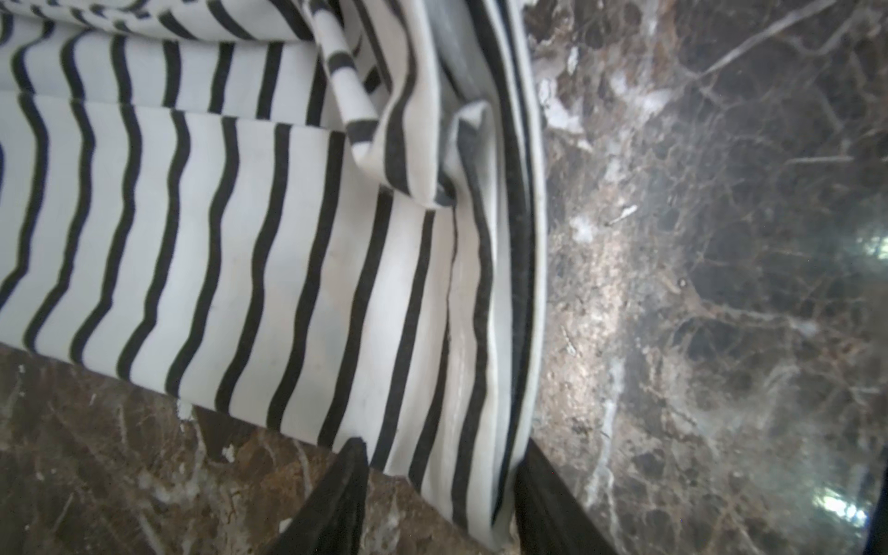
how much do i slide the jaws over and up or down so they're lined up on the cloth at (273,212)
Give it in metres.
Left by 0.055 metres / up by 0.059 metres.
What advance is still needed to bring the fingertips level with the cloth (metres)?
Approximately 0.039 metres.
